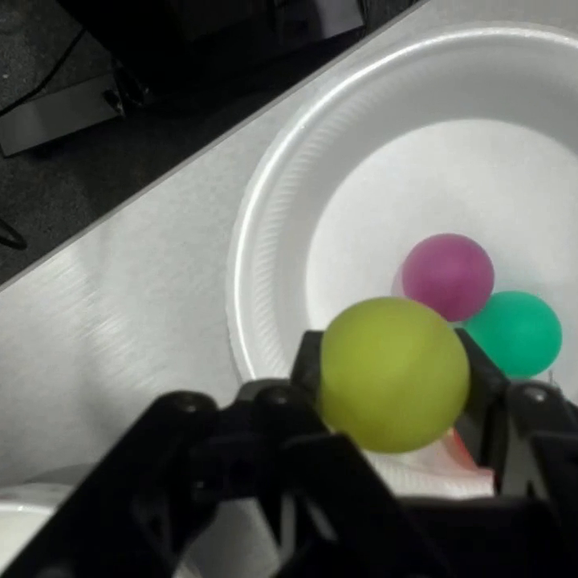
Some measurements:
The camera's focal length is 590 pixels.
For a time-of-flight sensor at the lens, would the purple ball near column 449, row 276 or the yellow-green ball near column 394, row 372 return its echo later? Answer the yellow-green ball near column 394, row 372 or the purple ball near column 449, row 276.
the purple ball
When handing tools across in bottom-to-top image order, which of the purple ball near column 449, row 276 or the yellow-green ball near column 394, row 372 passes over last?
the purple ball
